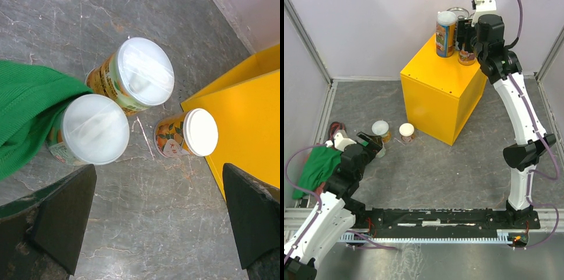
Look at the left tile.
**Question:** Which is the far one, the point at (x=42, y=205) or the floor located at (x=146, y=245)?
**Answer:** the floor located at (x=146, y=245)

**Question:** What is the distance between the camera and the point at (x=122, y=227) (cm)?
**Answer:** approx. 29.8cm

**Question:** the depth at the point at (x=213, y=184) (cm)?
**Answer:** approx. 41.9cm

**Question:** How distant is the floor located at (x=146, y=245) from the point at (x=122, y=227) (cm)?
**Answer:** approx. 5.0cm

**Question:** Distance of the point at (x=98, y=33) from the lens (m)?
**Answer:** approx. 0.314m

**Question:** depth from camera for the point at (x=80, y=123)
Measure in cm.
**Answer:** approx. 21.1cm

